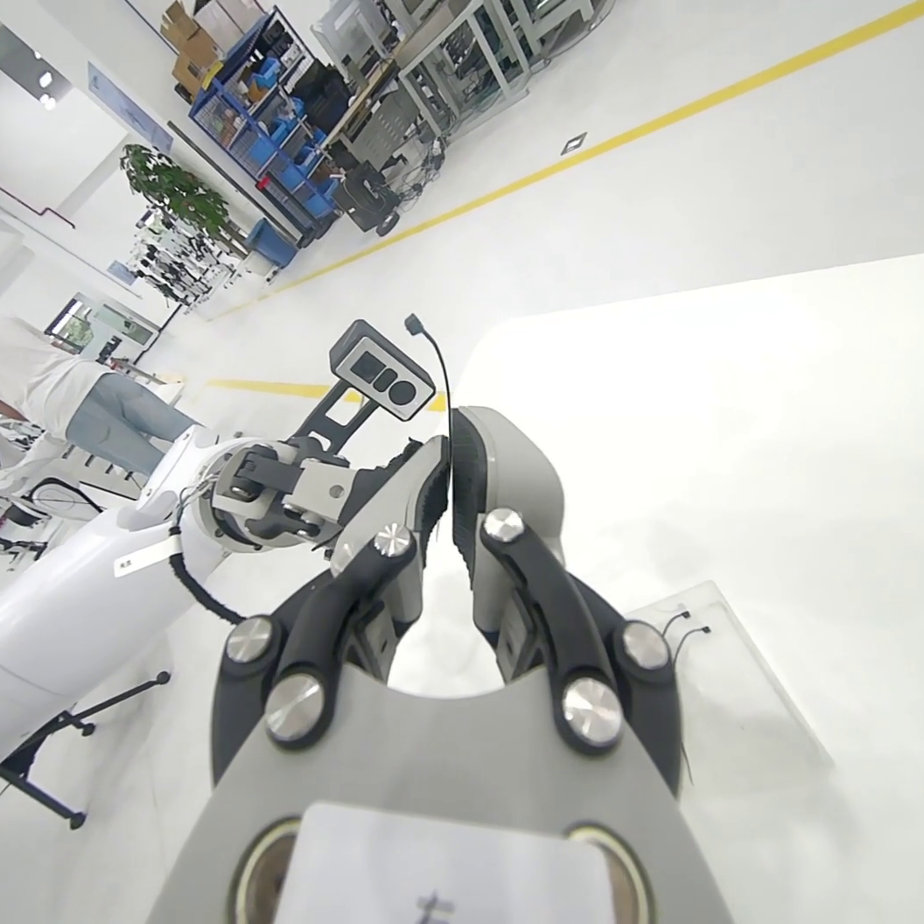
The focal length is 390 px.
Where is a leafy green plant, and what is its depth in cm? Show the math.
Location: (155, 178)
Edge pixels: (164, 210), (189, 172)
Apparent size = √((189 - 164)² + (210 - 172)²) = 45 px
Real size ≈ 53.5 cm
Depth = focal length · real size / apparent size = 390 · 53.5 / 45 = 463.7 cm
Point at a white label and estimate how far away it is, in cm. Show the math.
Location: (361, 864)
Edge pixels: (290, 863), (605, 863)
Apparent size = 605 - 290 = 315 px
Real size ≈ 3.7 cm
Depth = focal length · real size / apparent size = 390 · 3.7 / 315 = 4.6 cm
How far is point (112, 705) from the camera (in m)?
2.032
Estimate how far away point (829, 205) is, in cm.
114.5
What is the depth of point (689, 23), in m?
2.075
